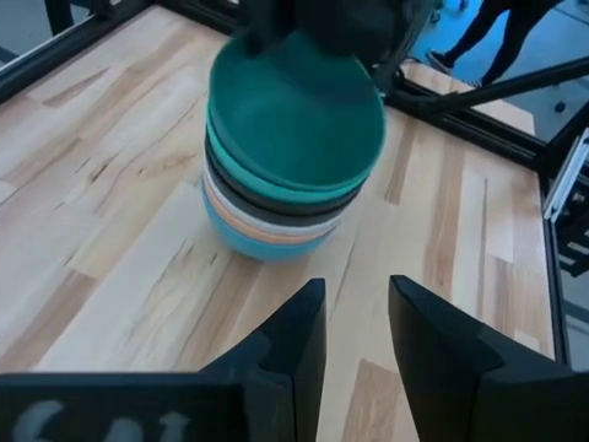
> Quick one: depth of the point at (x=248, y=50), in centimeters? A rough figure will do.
31
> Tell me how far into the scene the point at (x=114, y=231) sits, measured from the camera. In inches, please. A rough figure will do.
17
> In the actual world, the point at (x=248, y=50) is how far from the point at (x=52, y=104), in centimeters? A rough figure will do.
33
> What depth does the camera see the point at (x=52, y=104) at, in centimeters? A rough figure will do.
51
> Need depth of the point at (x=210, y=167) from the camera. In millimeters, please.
318
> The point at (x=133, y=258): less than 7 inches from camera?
No
